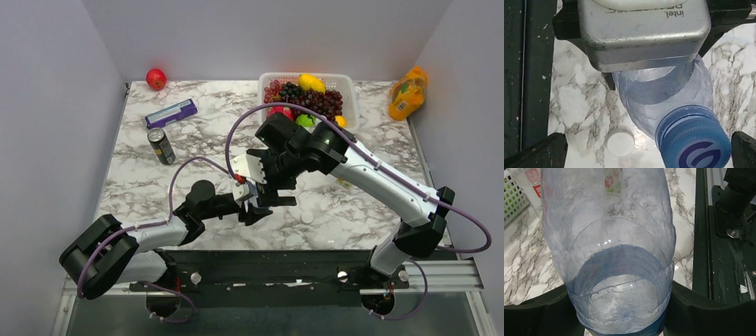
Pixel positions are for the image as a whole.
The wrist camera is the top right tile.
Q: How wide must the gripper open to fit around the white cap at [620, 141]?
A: I'd estimate 1.6in.
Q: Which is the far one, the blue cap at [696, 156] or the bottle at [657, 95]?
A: I think the bottle.
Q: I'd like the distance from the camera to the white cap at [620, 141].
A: That's 16.1in.
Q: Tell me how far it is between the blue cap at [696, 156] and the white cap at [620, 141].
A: Just about 11.5in.
